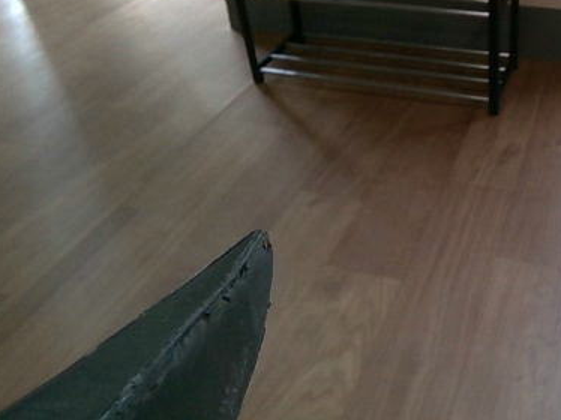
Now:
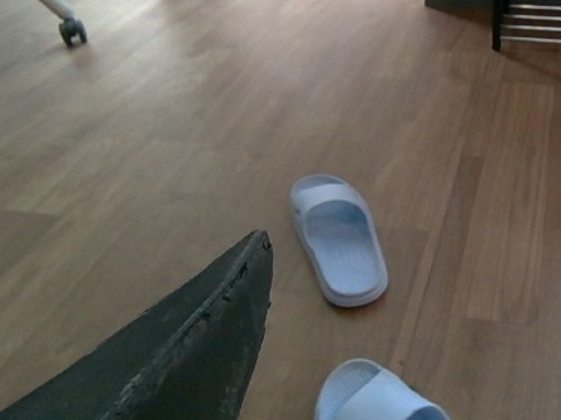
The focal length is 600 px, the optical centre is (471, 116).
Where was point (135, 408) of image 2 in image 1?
on the gripper
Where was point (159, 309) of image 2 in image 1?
on the gripper
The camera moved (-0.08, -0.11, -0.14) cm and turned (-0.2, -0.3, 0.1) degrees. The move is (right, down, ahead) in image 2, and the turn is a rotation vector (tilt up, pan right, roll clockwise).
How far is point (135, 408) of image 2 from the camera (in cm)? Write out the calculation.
In image 1: it moves with the camera, so can't triangulate
Depth by eye ≈ 6.4 cm
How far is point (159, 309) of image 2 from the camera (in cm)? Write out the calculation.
In image 1: it moves with the camera, so can't triangulate
Depth by eye ≈ 7.7 cm
